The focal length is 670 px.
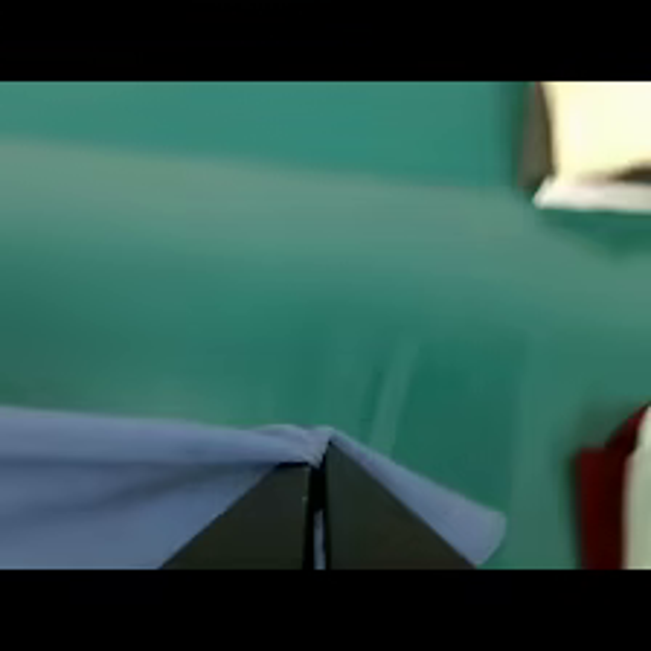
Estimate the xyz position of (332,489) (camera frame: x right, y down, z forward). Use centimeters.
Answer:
(1.0, 2.6, 13.6)

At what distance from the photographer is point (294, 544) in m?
0.114

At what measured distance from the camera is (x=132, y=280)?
574mm

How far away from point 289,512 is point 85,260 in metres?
0.498

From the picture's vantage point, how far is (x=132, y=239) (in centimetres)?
58.8

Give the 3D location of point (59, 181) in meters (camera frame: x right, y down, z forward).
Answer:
(-0.201, -0.163, 0.602)

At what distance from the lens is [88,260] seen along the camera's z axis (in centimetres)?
57.7

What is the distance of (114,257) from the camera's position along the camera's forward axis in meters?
0.580

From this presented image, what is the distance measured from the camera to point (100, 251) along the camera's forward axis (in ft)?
1.905

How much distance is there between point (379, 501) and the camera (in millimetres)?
128

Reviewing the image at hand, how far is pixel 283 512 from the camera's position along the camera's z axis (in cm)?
12.4

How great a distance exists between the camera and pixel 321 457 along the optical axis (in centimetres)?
15.5

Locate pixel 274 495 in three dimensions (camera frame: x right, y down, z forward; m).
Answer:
(-0.002, 0.027, 0.132)
